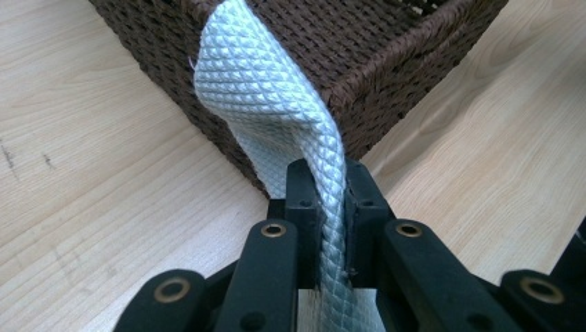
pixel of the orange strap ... Not visible
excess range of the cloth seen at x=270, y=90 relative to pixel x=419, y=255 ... 1.0 inches
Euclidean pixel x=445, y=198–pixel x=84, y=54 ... 12.8 inches
